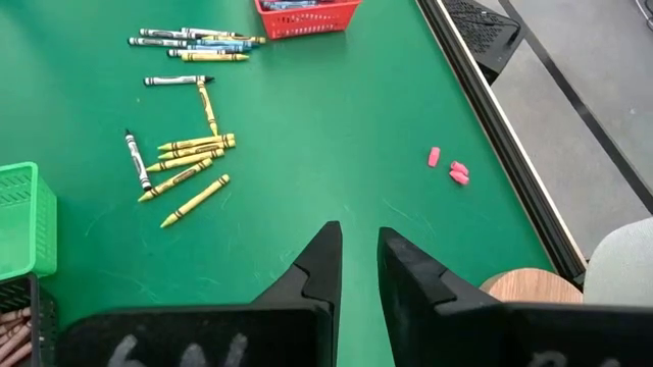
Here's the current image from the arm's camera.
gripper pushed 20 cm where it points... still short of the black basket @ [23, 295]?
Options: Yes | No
No
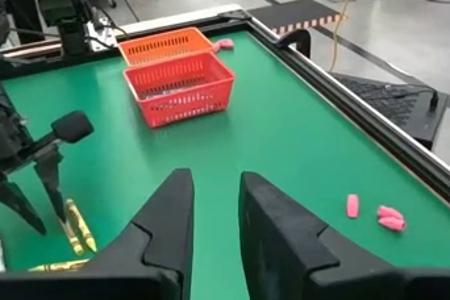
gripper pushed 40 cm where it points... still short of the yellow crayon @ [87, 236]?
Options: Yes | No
No
